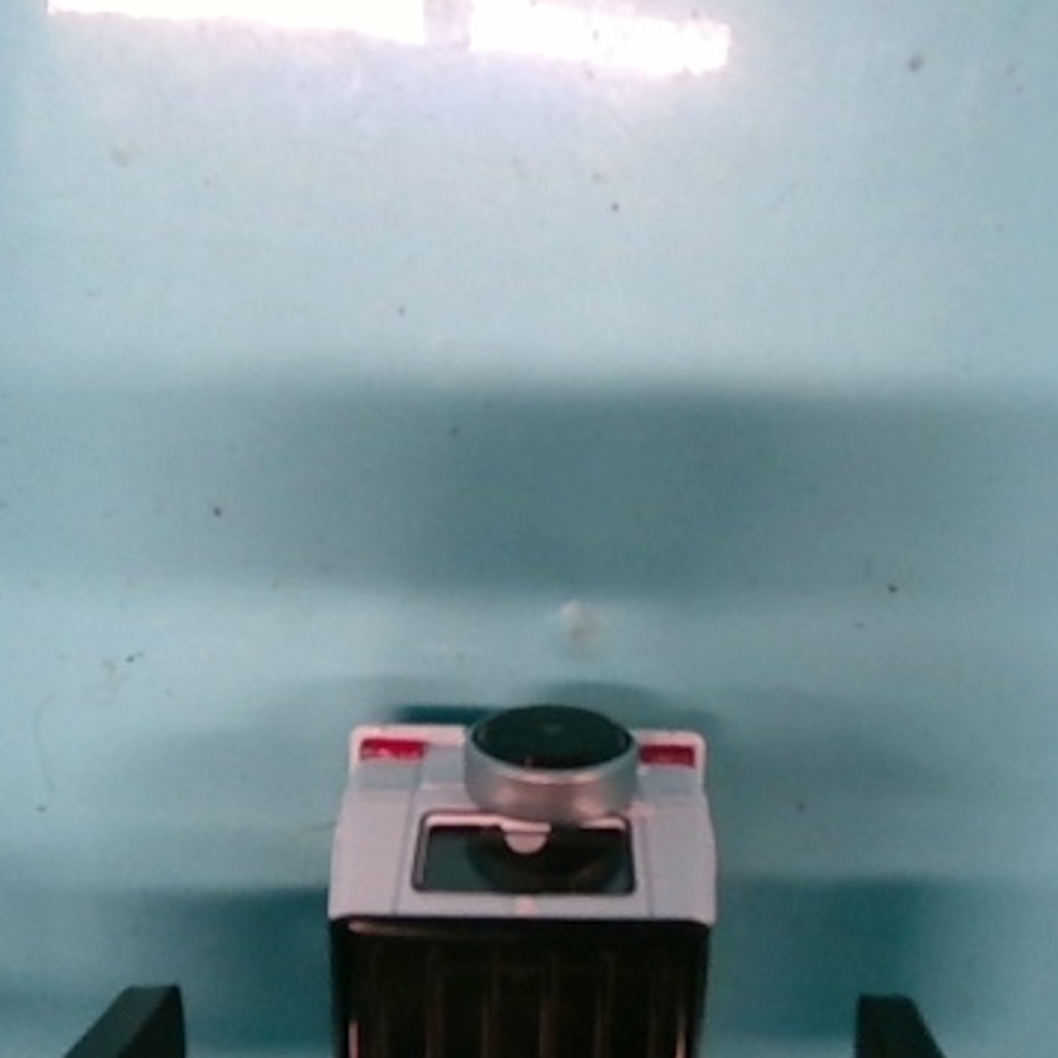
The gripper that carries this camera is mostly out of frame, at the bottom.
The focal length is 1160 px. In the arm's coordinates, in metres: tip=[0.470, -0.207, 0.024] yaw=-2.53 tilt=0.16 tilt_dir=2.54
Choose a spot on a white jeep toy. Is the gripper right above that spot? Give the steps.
White jeep toy: pixel (526, 993)
Where the gripper would land: (530, 1026)
Offset right in the image ≈ -0.001 m
Offset up in the image ≈ 0.024 m
Image right, in the arm's axes = (cos(yaw), sin(yaw)) = (cos(-2.53), sin(-2.53)) = (-0.819, -0.574)
Image up, in the arm's axes = (-sin(yaw), cos(yaw)) = (0.574, -0.819)
Move = offset right × image right + offset up × image up = -0.001 × (-0.819, -0.574) + 0.024 × (0.574, -0.819) = (0.015, -0.019) m
New position = tip + move = (0.470, -0.207) + (0.015, -0.019) = (0.485, -0.226) m
Distance to move = √(0.015² + (-0.019)²) = 0.024 m
Lined up (within 0.02 m)? 0.024 ≥ 0.02, so no
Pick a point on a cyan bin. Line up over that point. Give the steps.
Cyan bin: pixel (543, 335)
Where the gripper would land: (530, 1026)
Offset right in the image ≈ 0.004 m
Offset up in the image ≈ 0.095 m
Image right, in the arm's axes = (cos(yaw), sin(yaw)) = (cos(-2.53), sin(-2.53)) = (-0.819, -0.574)
Image up, in the arm's axes = (-sin(yaw), cos(yaw)) = (0.574, -0.819)
Move = offset right × image right + offset up × image up = 0.004 × (-0.819, -0.574) + 0.095 × (0.574, -0.819) = (0.051, -0.080) m
New position = tip + move = (0.470, -0.207) + (0.051, -0.080) = (0.521, -0.287) m
Distance to move = √(0.051² + (-0.080)²) = 0.095 m
Lined up before the move (within 0.02 m)? 0.095 ≥ 0.02, so no
